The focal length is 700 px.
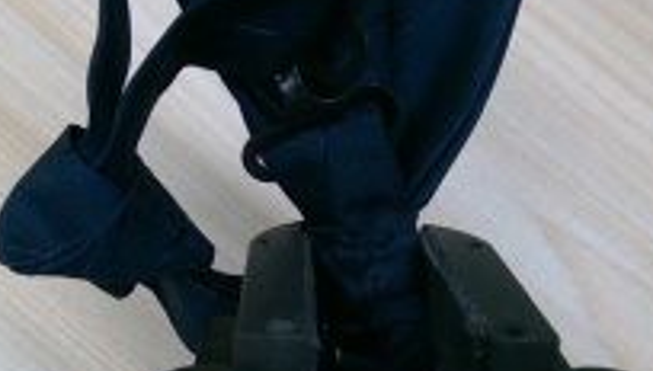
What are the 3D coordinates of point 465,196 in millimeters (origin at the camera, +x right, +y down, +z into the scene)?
(39, 3, 197)

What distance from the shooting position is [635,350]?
0.20m

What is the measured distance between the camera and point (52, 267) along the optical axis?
9.4cm

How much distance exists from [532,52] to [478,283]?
14.1 centimetres

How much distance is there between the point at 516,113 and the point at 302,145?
0.13 metres

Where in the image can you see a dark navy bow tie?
(347, 65)

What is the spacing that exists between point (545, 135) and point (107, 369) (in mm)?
137

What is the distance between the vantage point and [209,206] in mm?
185

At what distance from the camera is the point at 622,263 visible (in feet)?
0.66

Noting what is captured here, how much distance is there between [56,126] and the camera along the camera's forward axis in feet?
0.60

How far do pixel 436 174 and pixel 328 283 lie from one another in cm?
2.2

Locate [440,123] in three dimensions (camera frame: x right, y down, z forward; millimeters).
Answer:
(16, -9, 99)

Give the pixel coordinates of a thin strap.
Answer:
[104, 1]

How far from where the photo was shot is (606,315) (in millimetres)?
196

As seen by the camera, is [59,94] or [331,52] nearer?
[331,52]

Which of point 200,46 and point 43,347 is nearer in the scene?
point 200,46

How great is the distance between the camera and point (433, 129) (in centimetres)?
10.0

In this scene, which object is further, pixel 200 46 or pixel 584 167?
pixel 584 167

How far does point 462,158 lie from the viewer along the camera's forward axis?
0.654 ft
